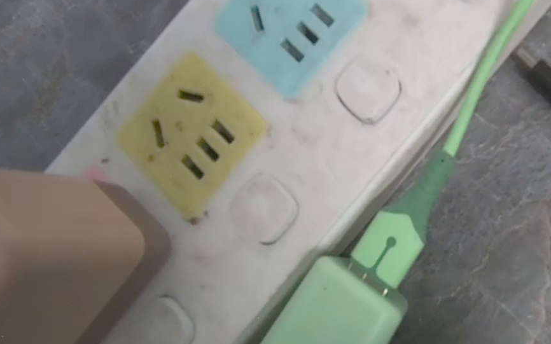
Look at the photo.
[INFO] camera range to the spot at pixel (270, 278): 119 mm.
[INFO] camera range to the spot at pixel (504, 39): 106 mm.
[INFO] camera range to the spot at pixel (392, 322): 99 mm.
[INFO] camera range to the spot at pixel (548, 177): 121 mm.
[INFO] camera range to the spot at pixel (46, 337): 110 mm.
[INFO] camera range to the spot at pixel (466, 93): 116 mm.
